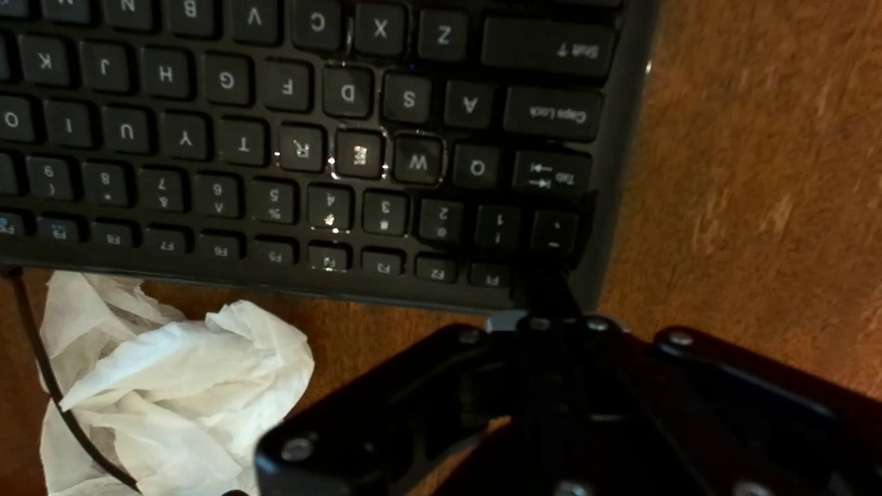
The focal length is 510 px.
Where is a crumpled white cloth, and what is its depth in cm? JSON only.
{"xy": [167, 373], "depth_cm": 20.3}
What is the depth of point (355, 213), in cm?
17.1
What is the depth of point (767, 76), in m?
0.17
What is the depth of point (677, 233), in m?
0.19
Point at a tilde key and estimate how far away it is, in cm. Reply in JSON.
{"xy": [561, 238], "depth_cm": 16.8}
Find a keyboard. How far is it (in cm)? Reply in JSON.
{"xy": [277, 138], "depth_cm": 16.3}
